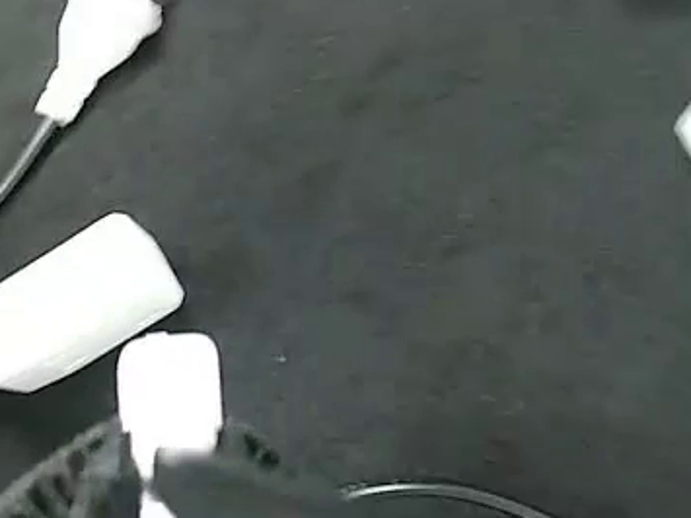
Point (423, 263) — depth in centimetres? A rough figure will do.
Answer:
About 22cm
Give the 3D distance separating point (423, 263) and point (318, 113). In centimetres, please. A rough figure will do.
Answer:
About 5cm
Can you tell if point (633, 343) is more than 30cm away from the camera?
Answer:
No
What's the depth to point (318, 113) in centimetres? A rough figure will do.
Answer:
About 24cm
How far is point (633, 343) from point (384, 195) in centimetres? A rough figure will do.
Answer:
About 7cm
